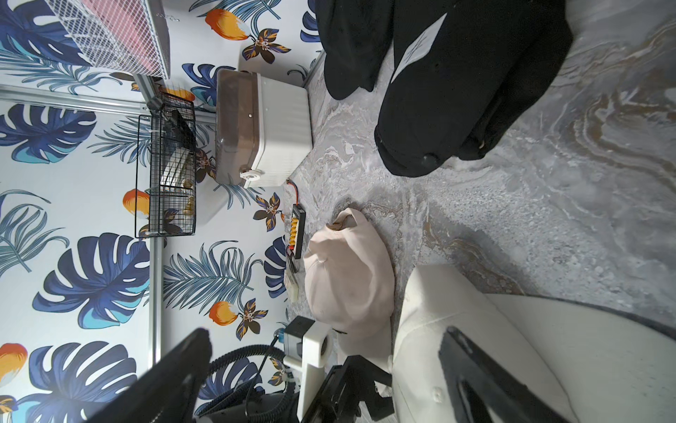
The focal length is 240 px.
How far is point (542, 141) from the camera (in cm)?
18.6
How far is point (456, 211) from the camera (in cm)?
25.1
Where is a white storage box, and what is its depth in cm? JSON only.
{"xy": [264, 135], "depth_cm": 52.9}
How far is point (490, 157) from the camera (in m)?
0.221
